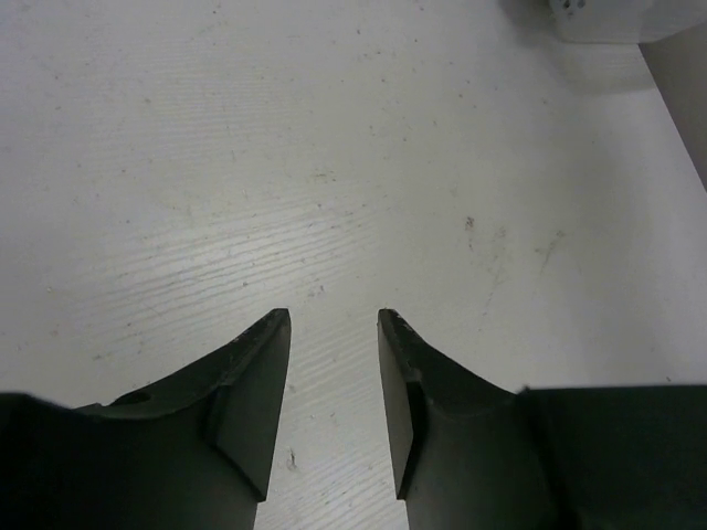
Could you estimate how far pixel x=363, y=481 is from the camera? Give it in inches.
9.1 inches

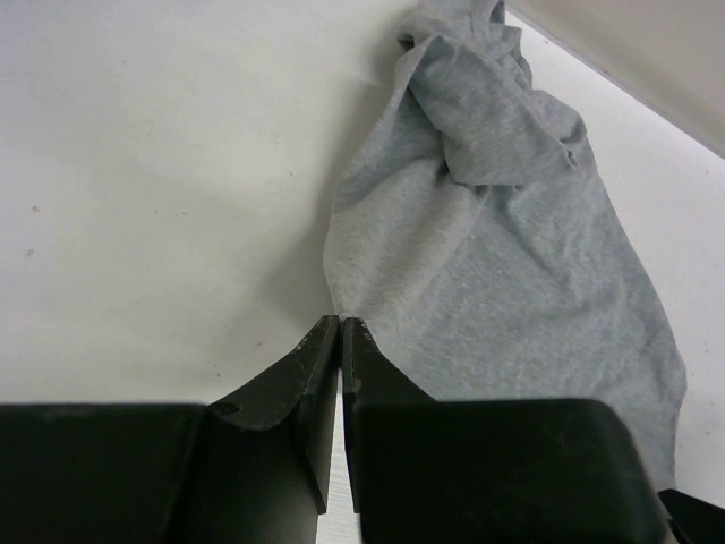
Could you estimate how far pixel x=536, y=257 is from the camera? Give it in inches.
14.2 inches

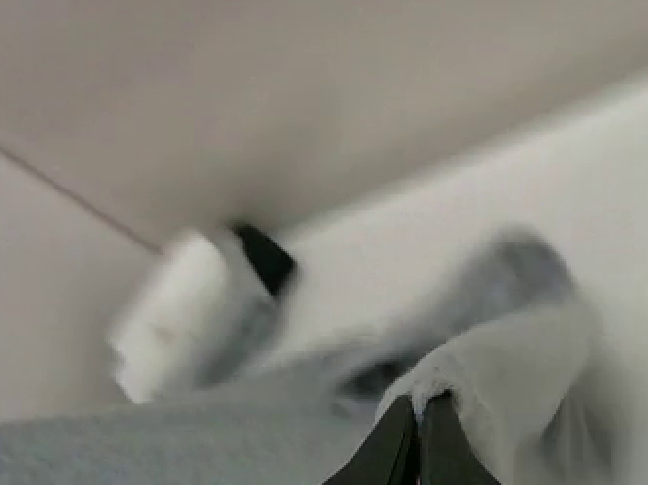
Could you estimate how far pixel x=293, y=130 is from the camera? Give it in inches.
32.0 inches

